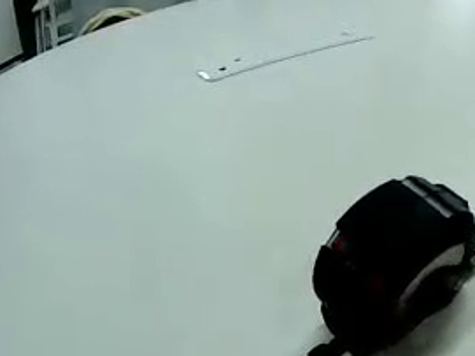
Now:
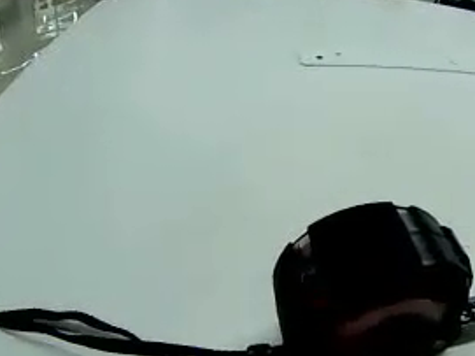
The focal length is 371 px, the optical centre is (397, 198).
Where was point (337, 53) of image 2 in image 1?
[236, 59]
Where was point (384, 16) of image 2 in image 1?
[260, 9]
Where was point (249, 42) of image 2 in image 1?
[147, 77]
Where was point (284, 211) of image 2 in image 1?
[266, 224]
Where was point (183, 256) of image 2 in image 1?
[197, 305]
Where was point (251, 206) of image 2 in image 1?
[233, 231]
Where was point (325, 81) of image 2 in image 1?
[237, 90]
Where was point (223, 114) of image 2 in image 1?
[159, 156]
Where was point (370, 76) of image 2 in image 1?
[276, 71]
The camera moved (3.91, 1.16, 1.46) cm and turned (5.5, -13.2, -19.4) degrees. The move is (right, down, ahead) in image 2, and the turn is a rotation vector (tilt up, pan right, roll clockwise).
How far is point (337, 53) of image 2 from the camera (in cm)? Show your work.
Same point in image 1: (236, 59)
Lens distortion: too large to triangulate
Depth by eye ≈ 50.4 cm
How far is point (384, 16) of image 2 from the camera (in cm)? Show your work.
Same point in image 1: (260, 9)
Lens distortion: too large to triangulate
Depth by eye ≈ 76.2 cm
